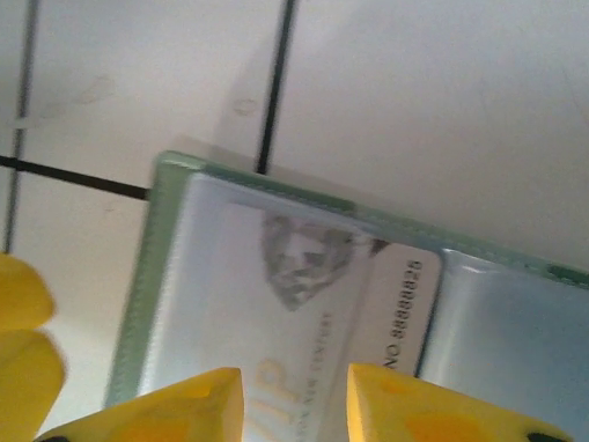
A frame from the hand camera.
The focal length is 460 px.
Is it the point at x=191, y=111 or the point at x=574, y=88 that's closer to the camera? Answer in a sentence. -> Out of the point at x=191, y=111 and the point at x=574, y=88, closest to the camera is the point at x=574, y=88.
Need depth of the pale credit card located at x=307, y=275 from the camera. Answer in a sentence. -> In this image, the depth of the pale credit card located at x=307, y=275 is roughly 11.1 centimetres.
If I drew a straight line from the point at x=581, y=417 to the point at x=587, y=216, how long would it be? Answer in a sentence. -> The distance of the point at x=581, y=417 from the point at x=587, y=216 is about 4.0 centimetres.
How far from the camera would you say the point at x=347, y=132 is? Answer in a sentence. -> Measured from the camera, the point at x=347, y=132 is 11.5 centimetres away.
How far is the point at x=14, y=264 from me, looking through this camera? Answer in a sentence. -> In camera coordinates, the point at x=14, y=264 has a depth of 10.4 centimetres.
